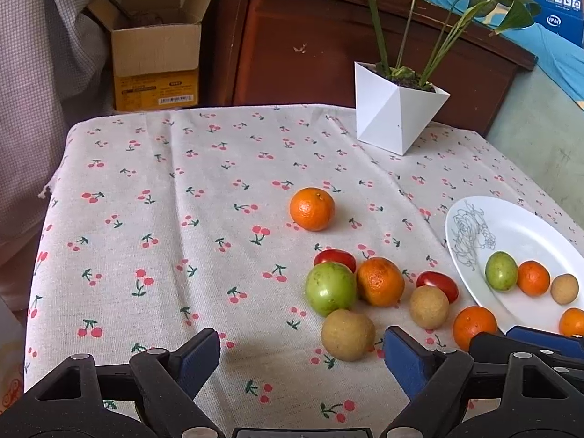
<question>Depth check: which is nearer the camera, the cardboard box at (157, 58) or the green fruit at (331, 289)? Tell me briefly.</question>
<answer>The green fruit is nearer the lens.</answer>
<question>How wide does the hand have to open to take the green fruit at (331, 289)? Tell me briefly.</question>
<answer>Something like 29 mm.</answer>
